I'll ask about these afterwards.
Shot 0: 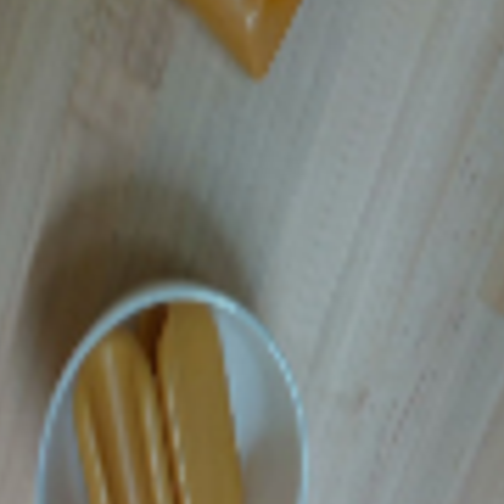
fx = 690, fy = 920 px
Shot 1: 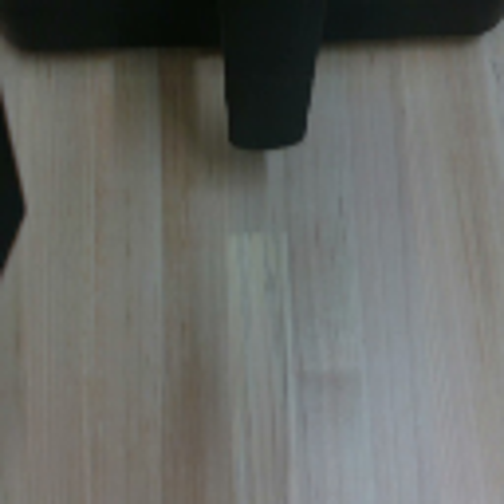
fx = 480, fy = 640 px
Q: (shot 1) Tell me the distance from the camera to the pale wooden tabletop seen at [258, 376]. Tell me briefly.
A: Looks like 9.3 inches.
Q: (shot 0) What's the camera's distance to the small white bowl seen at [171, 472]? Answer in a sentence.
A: It's roughly 11.3 inches from the lens.
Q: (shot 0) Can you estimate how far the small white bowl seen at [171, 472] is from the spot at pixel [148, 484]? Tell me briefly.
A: About 0.4 inches apart.
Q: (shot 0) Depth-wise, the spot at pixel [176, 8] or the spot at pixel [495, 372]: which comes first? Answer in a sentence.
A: Pretty sure it's the spot at pixel [176, 8].
